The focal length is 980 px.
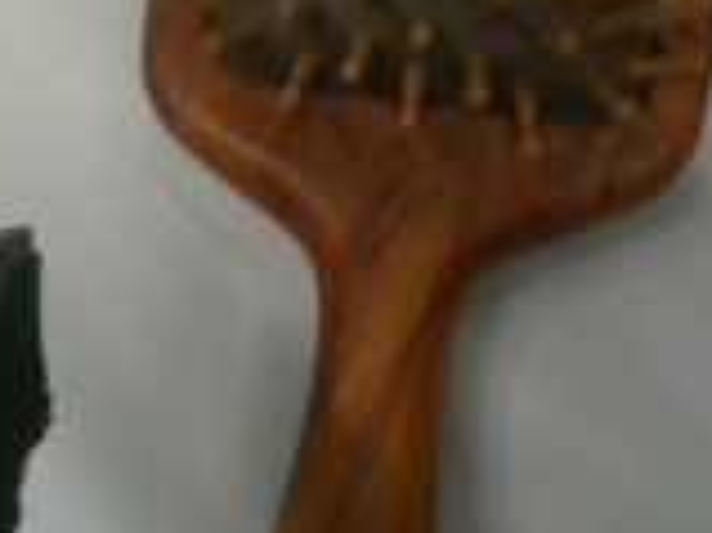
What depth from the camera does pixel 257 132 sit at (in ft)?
0.456

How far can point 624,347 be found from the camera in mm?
145

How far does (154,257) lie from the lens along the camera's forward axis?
146mm

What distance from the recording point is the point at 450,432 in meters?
0.142

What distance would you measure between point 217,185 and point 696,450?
8.0 centimetres

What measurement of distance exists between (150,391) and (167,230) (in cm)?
2.4

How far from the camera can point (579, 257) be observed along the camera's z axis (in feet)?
0.484

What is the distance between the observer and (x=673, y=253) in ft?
0.486

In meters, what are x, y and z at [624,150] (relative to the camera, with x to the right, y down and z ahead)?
(0.037, -0.016, 0.137)

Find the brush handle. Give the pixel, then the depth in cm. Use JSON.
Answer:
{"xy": [369, 454], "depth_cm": 12.9}

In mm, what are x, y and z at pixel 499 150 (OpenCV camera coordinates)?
(20, -16, 136)

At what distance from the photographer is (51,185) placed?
0.485ft

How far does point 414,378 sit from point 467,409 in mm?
14

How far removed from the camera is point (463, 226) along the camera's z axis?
13.5cm

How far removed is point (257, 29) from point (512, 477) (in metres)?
0.073
